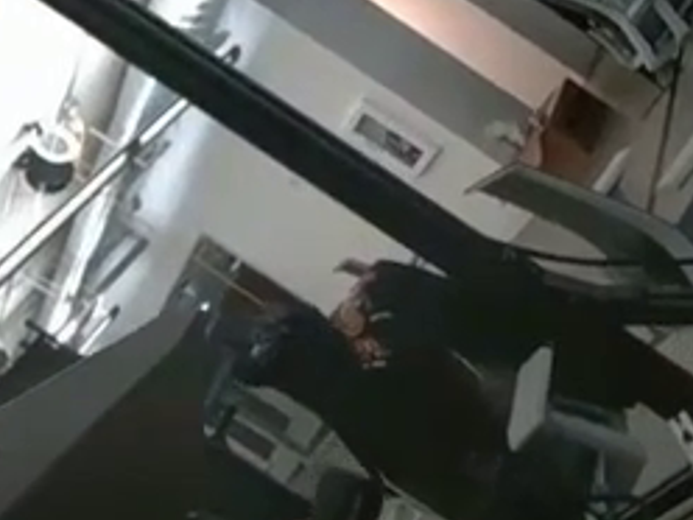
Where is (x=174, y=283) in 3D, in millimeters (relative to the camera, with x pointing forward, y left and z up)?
(5157, 961, -124)

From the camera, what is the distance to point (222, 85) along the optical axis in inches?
26.95

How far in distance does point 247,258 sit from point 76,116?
1220 mm

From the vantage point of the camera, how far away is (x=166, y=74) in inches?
27.06

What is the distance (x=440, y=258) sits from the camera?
70.7 cm

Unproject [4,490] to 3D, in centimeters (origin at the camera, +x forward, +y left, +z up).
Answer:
(6.4, 2.4, -1.6)

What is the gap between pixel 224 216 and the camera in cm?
502.0

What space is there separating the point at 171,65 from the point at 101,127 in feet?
14.960

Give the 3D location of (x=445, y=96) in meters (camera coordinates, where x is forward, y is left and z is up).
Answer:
(5.247, -0.583, 0.962)

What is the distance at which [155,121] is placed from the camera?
16.231ft

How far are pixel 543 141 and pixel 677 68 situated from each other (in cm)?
111.0

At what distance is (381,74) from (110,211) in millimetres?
1737

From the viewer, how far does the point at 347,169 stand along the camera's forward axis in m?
0.695

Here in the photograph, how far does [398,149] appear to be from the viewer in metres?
5.345

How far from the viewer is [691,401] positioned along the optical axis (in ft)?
2.345

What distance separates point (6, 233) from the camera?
486.9 cm

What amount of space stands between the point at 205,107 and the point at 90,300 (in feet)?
15.588
